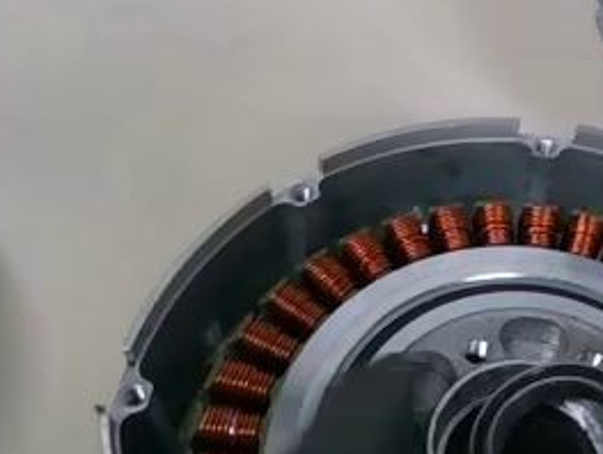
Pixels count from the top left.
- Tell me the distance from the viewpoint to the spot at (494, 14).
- 170 mm
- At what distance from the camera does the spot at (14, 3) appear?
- 181 mm
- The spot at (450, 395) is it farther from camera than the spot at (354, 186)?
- no
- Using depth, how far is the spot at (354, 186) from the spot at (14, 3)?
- 95 mm
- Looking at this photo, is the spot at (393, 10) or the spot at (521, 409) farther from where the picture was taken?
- the spot at (393, 10)
